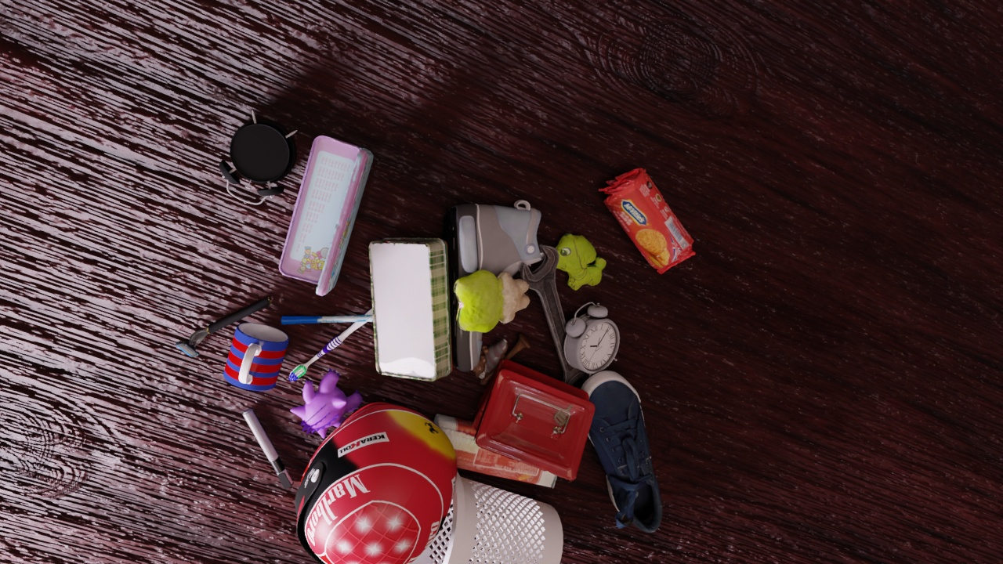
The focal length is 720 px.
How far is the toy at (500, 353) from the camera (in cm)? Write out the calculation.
Edges: (474, 373), (523, 334)
True span ≈ 9.8 cm
Span in pixels = √((523 − 474)² + (373 − 334)²) = 63 px
Depth = focal length × true span / span in pixels = 720 × 9.8 / 63 = 112.0 cm
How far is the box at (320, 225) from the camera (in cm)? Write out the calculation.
Edges: (344, 142), (303, 281)
True span ≈ 20.2 cm
Span in pixels = √((344 − 303)² + (281 − 142)²) = 145 px
Depth = focal length × true span / span in pixels = 720 × 20.2 / 145 = 100.3 cm
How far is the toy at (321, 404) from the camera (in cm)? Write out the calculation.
Edges: (310, 433), (355, 392)
True span ≈ 9.2 cm
Span in pixels = √((355 − 310)² + (433 − 392)²) = 61 px
Depth = focal length × true span / span in pixels = 720 × 9.2 / 61 = 108.6 cm
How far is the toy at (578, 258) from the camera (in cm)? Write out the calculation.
Edges: (578, 235), (578, 290)
True span ≈ 8.5 cm
Span in pixels = 290 − 235 = 55 px
Depth = focal length × true span / span in pixels = 720 × 8.5 / 55 = 111.3 cm
